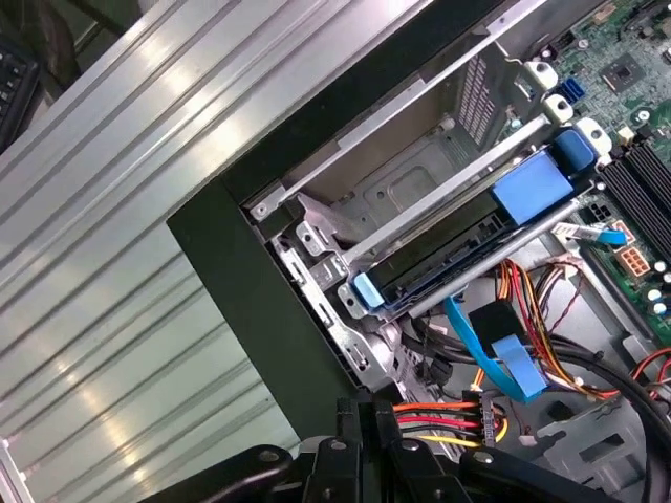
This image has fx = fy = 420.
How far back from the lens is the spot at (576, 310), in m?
0.309 m

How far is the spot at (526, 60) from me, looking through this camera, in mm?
306 mm

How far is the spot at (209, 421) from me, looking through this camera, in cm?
38.7 cm

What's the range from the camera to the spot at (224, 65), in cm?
38.3 cm

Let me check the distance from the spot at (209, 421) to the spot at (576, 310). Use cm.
33.0 cm

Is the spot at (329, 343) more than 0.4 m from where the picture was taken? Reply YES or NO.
NO

